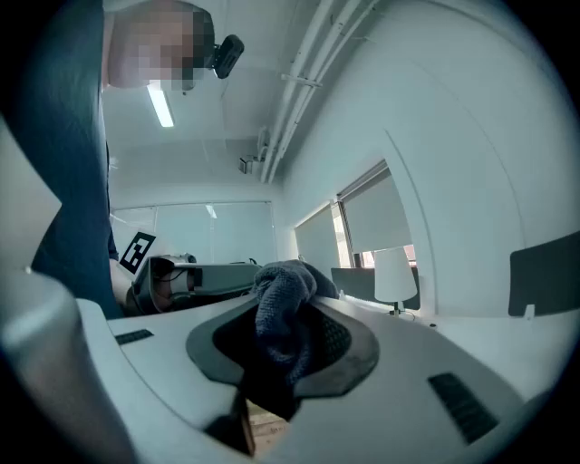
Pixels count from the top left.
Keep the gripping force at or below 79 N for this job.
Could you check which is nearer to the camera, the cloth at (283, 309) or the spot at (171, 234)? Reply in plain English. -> Of the cloth at (283, 309) and the spot at (171, 234), the one in front from the camera's view is the cloth at (283, 309).
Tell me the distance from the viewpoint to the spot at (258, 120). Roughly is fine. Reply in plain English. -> The distance from the camera to the spot at (258, 120) is 2.1 m.
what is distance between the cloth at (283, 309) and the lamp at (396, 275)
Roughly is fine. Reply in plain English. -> The cloth at (283, 309) and the lamp at (396, 275) sit about 0.5 m from each other.
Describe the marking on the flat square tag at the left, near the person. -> It has a blocky black and white pattern, like a fiducial marker.
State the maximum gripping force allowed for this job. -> The maximum gripping force is 79 N.
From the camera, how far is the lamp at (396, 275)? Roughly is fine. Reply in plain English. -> Relative to the camera, the lamp at (396, 275) sits at a depth of 0.4 m.
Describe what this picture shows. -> A fisheye view from a gripper shows a dark blue cloth held up close in a white-walled room, with a person in dark clothing on the left and a white-shaded lamp on the right.
